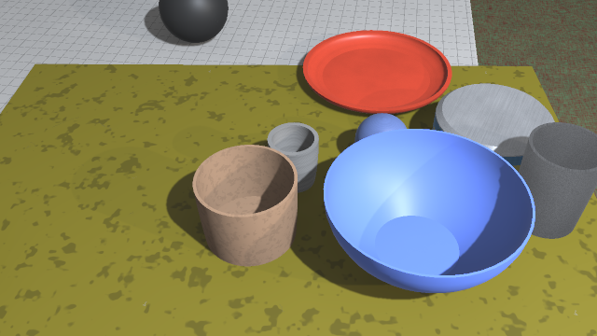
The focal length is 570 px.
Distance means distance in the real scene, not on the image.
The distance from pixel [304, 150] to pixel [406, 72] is 17.9 centimeters.
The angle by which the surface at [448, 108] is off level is 0 degrees.
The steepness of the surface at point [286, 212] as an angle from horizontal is 89 degrees.
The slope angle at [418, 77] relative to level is 0 degrees.
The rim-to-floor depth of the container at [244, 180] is 4.4 centimeters.
